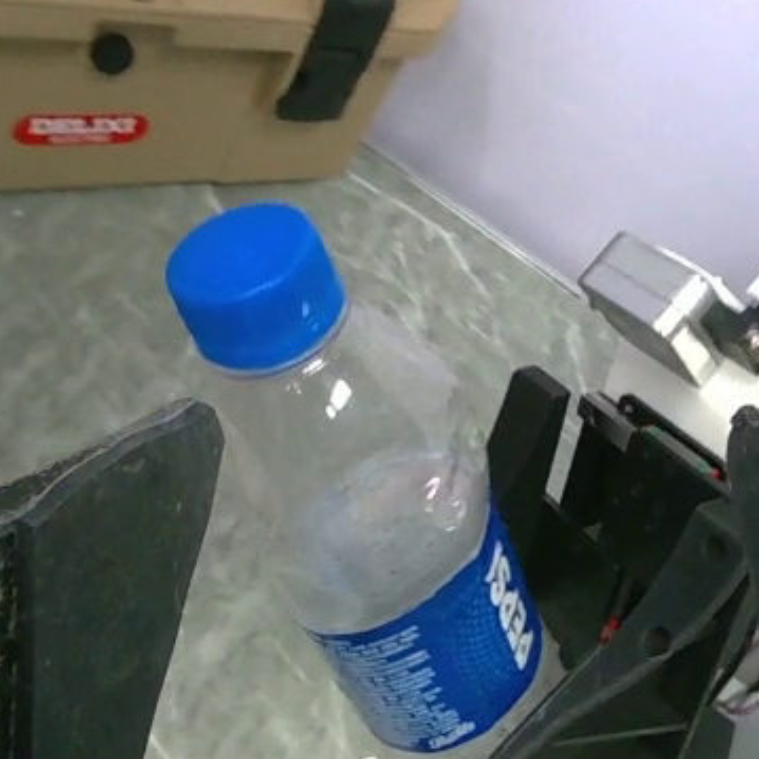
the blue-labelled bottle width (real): 4.5 cm
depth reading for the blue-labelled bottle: 18.6 cm
